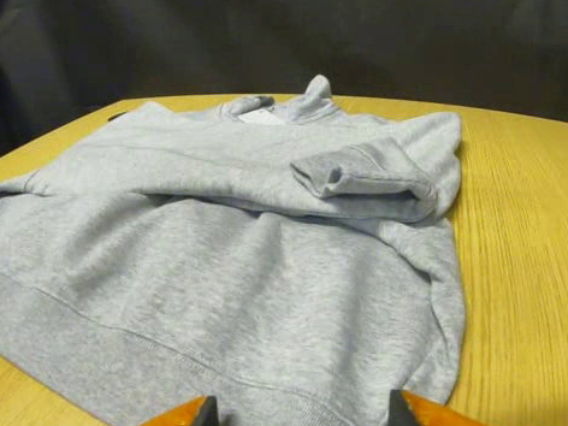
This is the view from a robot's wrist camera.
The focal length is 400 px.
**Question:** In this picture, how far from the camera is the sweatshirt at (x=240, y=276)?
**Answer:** 19.5 cm

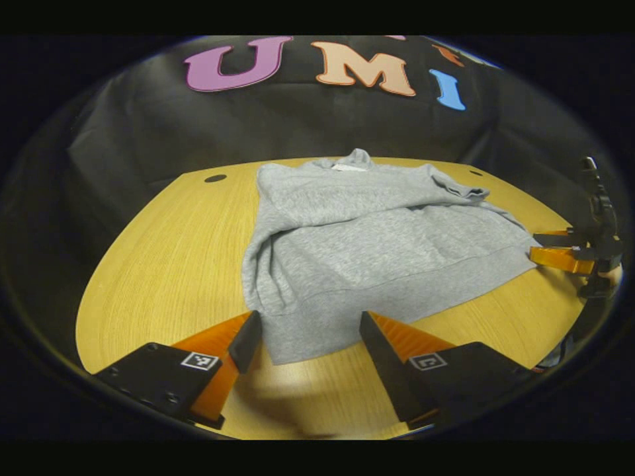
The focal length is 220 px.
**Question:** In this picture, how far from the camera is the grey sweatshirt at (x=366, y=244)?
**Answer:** 19.7 cm

